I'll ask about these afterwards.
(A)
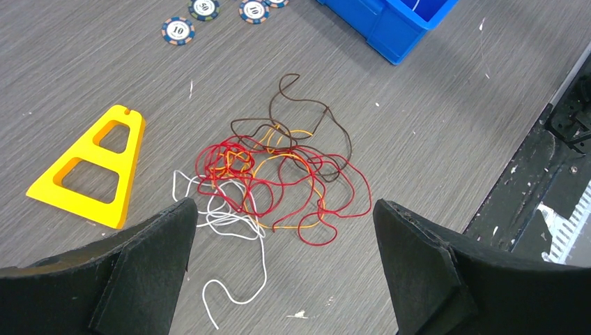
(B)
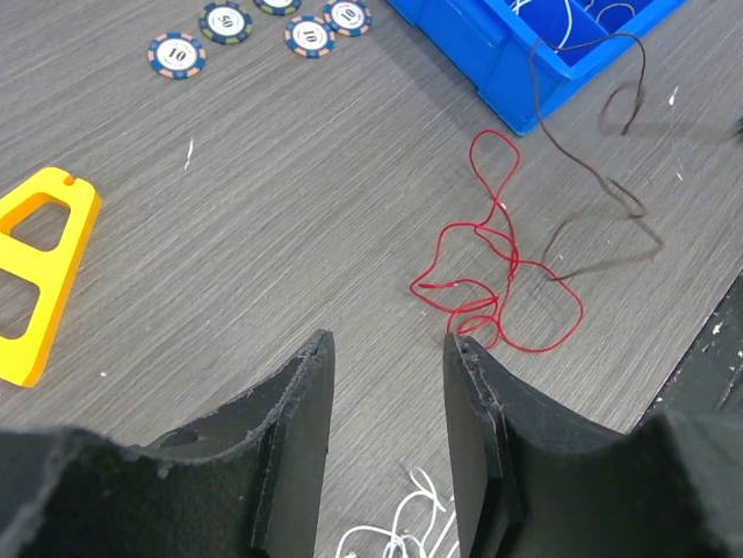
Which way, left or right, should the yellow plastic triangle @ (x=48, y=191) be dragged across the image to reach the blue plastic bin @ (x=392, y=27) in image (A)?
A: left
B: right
B: right

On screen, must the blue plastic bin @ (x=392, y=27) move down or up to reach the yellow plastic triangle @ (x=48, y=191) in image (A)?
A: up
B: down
B: down

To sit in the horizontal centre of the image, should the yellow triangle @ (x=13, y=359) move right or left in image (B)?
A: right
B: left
A: right

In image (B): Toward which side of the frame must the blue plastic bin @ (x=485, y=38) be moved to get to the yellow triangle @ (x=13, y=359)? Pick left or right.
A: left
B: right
A: left

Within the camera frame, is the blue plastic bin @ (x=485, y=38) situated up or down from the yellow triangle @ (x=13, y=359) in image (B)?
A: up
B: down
A: up

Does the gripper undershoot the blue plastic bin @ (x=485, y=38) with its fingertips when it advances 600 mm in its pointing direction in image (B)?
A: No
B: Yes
A: No

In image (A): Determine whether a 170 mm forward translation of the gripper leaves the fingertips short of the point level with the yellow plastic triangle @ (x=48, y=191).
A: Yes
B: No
B: No

